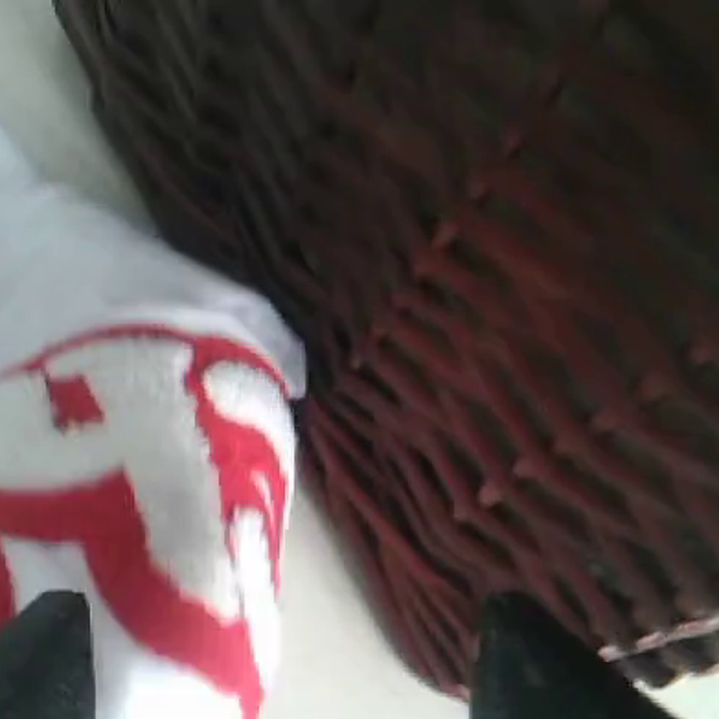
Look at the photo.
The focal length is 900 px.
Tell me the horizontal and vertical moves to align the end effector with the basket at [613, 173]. 0.046 m right, 0.058 m up.
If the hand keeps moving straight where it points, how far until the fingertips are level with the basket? Roughly 0.026 m.
